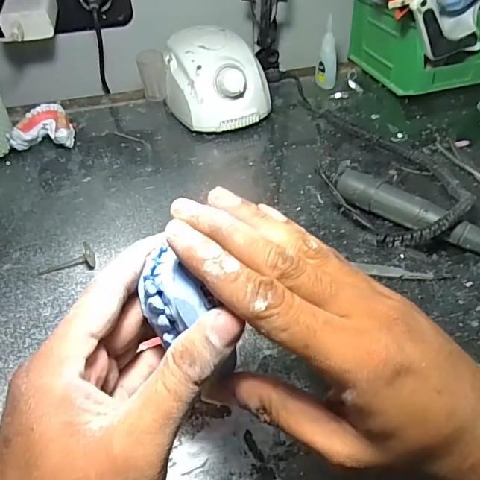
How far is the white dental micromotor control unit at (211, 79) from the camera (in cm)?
51.7
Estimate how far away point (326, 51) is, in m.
0.543
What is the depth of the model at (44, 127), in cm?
49.0
